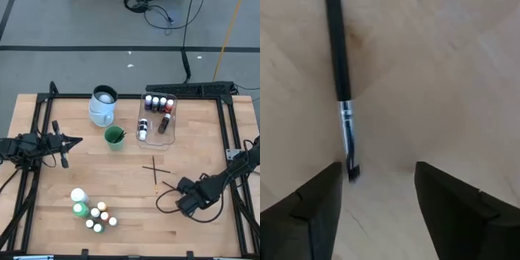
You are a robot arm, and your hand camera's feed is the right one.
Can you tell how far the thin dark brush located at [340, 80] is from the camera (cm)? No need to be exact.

10 cm.

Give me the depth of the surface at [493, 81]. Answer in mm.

118 mm.

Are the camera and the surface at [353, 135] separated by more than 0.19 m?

No.

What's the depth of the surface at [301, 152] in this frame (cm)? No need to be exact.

11 cm.

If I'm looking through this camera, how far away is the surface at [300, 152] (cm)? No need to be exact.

11 cm.

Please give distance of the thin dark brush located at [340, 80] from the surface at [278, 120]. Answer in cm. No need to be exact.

3 cm.

